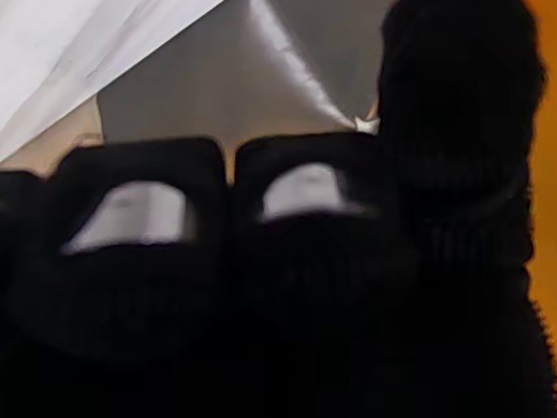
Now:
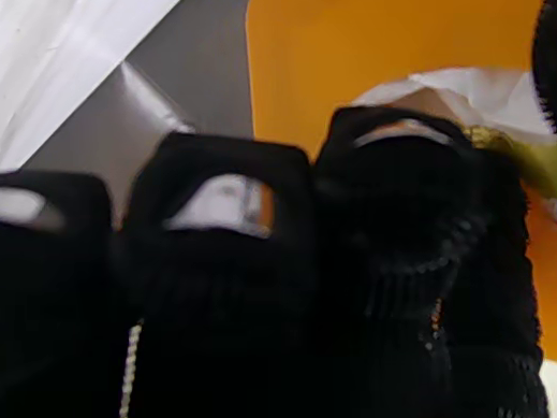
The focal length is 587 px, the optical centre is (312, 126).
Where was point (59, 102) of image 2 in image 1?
[180, 9]
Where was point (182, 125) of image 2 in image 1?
[300, 63]
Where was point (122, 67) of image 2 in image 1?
out of view
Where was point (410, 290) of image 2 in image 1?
on the gripper
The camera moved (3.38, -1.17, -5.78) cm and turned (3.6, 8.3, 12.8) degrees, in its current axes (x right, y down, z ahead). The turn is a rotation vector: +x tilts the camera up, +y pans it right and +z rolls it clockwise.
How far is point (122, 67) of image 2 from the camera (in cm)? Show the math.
In image 1: out of view, so can't triangulate
Depth by eye: about 62.8 cm
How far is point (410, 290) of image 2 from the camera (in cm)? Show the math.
In image 1: it moves with the camera, so can't triangulate
Depth by eye: about 6.4 cm
